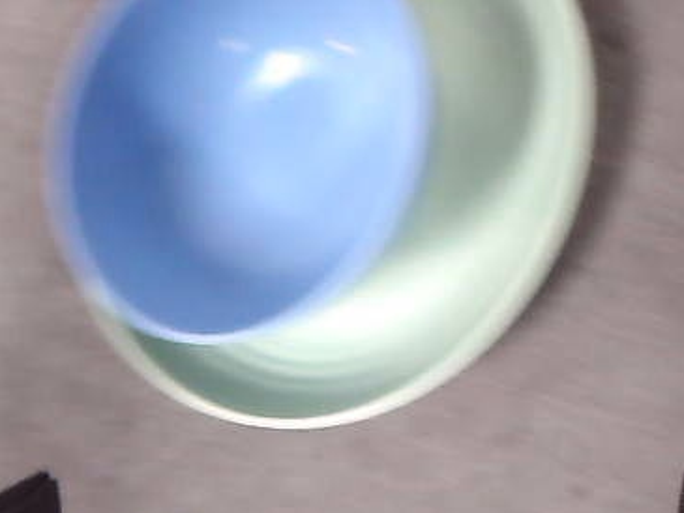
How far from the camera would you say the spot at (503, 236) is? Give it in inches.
11.0 in
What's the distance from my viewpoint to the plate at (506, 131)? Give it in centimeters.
29.1 cm
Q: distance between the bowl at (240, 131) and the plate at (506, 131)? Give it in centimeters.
10.4 cm
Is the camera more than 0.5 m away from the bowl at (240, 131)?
No
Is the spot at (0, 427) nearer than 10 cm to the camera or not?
No
